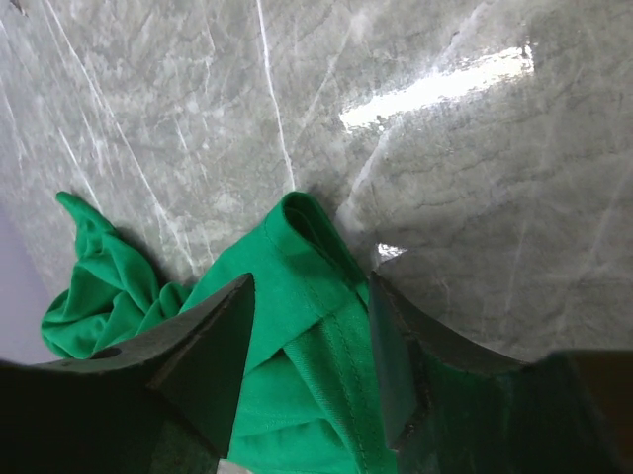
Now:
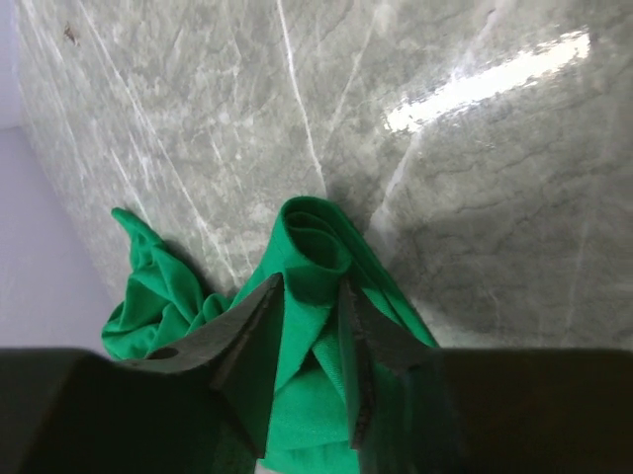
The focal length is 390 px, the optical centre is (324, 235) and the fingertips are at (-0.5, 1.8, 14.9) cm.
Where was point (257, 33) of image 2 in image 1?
[234, 26]
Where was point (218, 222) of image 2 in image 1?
[178, 210]
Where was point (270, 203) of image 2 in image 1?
[236, 194]
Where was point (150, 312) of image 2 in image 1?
[99, 301]
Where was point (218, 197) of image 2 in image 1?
[180, 185]
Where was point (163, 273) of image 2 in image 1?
[115, 260]
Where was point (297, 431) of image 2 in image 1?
[254, 415]
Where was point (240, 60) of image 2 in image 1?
[214, 51]
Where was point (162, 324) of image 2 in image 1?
[114, 313]
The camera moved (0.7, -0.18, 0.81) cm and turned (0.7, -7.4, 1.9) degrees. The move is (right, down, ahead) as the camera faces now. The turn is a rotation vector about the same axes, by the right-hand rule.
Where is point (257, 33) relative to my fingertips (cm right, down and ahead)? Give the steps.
Same point in image 1: (234, 26)
Lens distortion: small
Without the rotation = (234, 26) rotated by (-0.7, 7.4, -1.9) degrees = (280, 39)
Disparity in x = 280 - 257 = 23 px
Pixels from centre = 280 - 324 = -44 px
Depth = (focal length × move right - pixels from centre × move ahead) / disparity = (390 × 0.7 - (-44) × 0.81) / 23 = (273 - (-35.64)) / 23 = 308.64 / 23 = 13.4 cm
Right of the camera = (x - centre x) × depth / focal length = (257 - 324) × 13.4 / 390 = -2.3 cm
Down from the camera = (y - centre y) × depth / focal length = (33 - 235) × 13.4 / 390 = -6.9 cm
Offset = (right, down, depth) - fingertips = (-2.3, -6.9, 13.4) - (-0.5, 1.8, 14.9) = (-1.8, -8.7, -1.5) cm
Between the fingers? no
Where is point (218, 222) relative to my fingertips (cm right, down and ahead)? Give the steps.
Same point in image 1: (178, 210)
Lens distortion: small
Without the rotation = (178, 210) rotated by (-0.7, 7.4, -1.9) degrees = (233, 220)
Disparity in x = 233 - 218 = 15 px
Pixels from centre = 233 - 324 = -91 px
Depth = (focal length × move right - pixels from centre × move ahead) / disparity = (390 × 0.7 - (-91) × 0.81) / 15 = (273 - (-73.71)) / 15 = 346.71 / 15 = 23.1 cm
Right of the camera = (x - centre x) × depth / focal length = (218 - 324) × 23.1 / 390 = -6.3 cm
Down from the camera = (y - centre y) × depth / focal length = (222 - 235) × 23.1 / 390 = -0.8 cm
Offset = (right, down, depth) - fingertips = (-6.3, -0.8, 23.1) - (-0.5, 1.8, 14.9) = (-5.8, -2.6, 8.2) cm
Between the fingers? no
